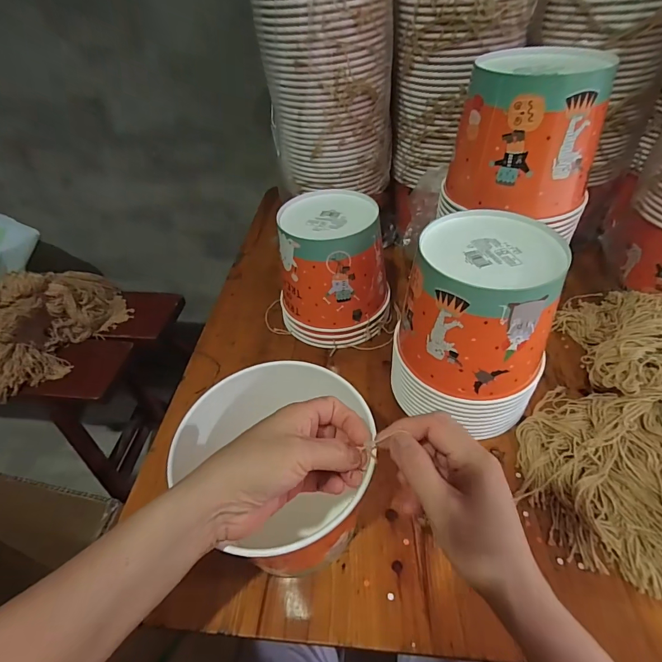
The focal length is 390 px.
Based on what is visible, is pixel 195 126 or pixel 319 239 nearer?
pixel 319 239

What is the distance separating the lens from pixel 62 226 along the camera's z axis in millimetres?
1018

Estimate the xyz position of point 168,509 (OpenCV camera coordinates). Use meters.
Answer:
(-0.096, 0.105, 0.230)

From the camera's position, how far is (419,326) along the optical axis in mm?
387

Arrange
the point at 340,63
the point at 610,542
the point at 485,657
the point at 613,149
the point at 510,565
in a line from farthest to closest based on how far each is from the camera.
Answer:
the point at 613,149 → the point at 340,63 → the point at 610,542 → the point at 485,657 → the point at 510,565

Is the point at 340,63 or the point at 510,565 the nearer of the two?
the point at 510,565

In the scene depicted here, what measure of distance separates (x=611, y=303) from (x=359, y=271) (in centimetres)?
37.2

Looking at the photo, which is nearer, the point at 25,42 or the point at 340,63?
the point at 340,63

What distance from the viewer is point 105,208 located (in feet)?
3.073

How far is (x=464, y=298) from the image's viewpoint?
0.332m

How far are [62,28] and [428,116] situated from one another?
69.9 cm

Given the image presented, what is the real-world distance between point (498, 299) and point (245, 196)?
0.785 m

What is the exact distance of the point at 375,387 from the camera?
50.9cm

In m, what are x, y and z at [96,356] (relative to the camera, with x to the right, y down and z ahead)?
(-0.522, 0.057, 0.870)

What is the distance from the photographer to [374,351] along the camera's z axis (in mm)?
551

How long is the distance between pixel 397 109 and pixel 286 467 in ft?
1.734

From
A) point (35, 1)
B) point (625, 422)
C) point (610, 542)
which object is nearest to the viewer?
point (610, 542)

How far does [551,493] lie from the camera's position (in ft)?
1.274

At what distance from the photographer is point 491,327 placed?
340mm

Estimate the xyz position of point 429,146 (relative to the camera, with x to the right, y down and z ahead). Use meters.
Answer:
(0.138, -0.260, 0.551)

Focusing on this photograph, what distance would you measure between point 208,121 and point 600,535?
96.9 centimetres

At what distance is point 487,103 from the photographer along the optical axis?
38.3cm

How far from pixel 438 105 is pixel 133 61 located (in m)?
0.634
